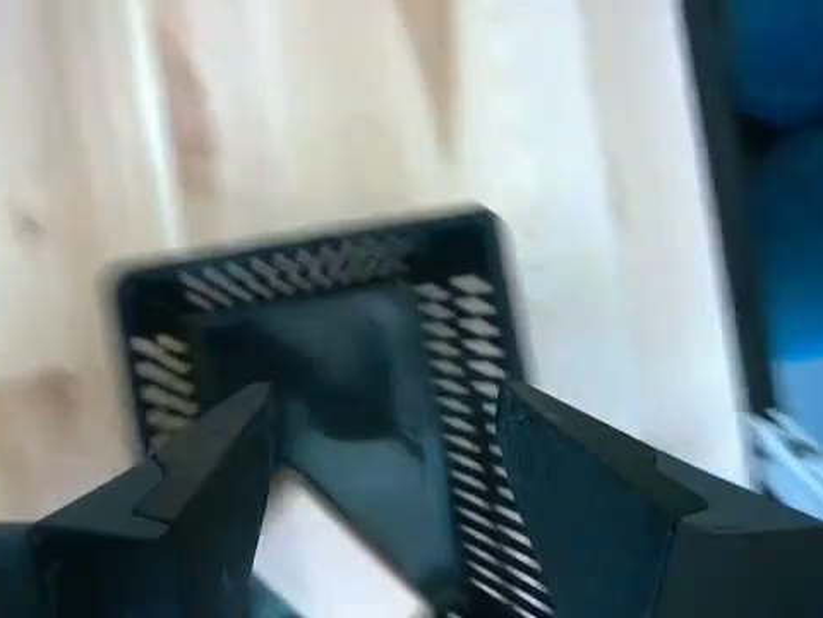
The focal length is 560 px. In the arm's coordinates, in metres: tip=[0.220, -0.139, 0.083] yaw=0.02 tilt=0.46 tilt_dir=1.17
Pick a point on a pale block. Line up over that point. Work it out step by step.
Pale block: pixel (323, 533)
Spot straight below the gripper: (316, 383)
Gap right in the image ~ -0.002 m
Gap up in the image ~ -0.046 m
Image right, in the arm's axes = (cos(yaw), sin(yaw)) = (cos(0.02), sin(0.02)) = (1.000, 0.020)
Image up, in the arm's axes = (-sin(yaw), cos(yaw)) = (-0.020, 1.000)
Move = gap right * image right + gap up * image up = -0.002 * (1.000, 0.020) + (-0.046) * (-0.020, 1.000) = (-0.001, -0.046) m
New position = tip + move = (0.220, -0.139) + (-0.001, -0.046) = (0.219, -0.185) m
Length of the move = sqrt((-0.001)**2 + (-0.046)**2) = 0.046 m
Lined up already (within 0.02 m)? 0.046 >= 0.02, so no
